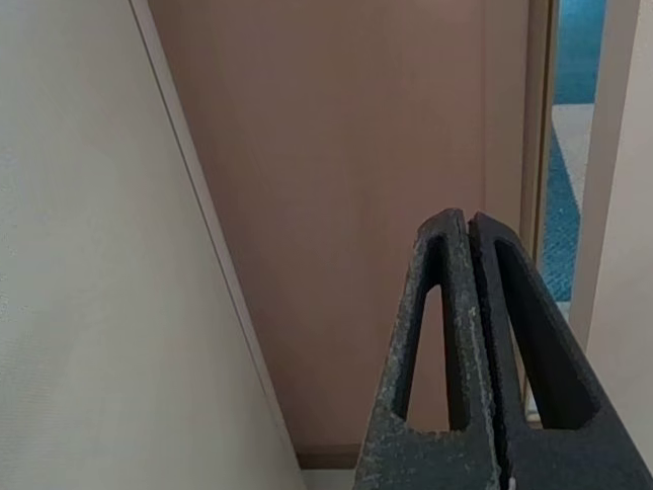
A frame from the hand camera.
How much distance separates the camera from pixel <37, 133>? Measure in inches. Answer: 16.0 inches.
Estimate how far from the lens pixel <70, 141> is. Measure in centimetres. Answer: 44.0 centimetres.
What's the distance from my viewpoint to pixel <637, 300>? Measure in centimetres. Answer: 49.2 centimetres.
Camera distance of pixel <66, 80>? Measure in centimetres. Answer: 44.5 centimetres.
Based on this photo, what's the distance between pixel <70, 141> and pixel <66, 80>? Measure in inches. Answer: 1.6 inches.
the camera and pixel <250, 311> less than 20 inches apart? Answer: No.
